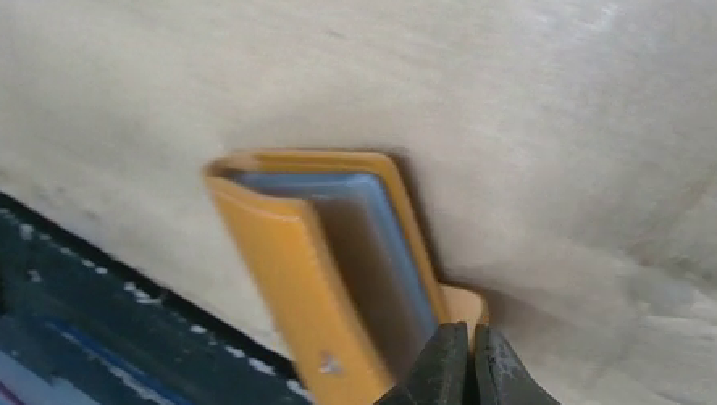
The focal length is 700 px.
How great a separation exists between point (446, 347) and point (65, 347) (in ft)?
1.048

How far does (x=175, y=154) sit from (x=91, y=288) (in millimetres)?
122

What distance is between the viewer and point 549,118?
0.151 meters

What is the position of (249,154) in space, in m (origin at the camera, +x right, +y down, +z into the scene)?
(-0.032, -0.015, 0.222)

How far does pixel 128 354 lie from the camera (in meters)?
0.355

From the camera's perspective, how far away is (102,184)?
0.294 metres

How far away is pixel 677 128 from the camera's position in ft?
0.435

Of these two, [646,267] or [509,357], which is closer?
[509,357]

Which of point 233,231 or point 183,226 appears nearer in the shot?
point 233,231

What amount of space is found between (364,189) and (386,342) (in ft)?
0.139

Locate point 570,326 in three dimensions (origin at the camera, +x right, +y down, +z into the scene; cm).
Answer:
(5.5, 3.2, 17.6)

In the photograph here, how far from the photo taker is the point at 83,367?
0.388 metres

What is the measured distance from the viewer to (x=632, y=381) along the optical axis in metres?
0.171

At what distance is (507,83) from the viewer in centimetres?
15.3

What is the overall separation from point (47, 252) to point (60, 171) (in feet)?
0.188

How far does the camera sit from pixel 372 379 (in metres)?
0.188

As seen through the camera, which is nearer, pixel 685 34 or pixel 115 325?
pixel 685 34

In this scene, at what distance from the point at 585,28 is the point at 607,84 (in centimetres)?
1.2

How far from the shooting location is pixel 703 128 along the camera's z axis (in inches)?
5.08

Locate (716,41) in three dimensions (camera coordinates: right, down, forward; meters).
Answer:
(0.065, -0.030, 0.120)

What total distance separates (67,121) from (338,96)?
0.141 metres

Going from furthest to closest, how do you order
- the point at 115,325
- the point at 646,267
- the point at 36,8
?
the point at 115,325
the point at 36,8
the point at 646,267

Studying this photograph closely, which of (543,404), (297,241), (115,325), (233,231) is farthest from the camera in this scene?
(115,325)
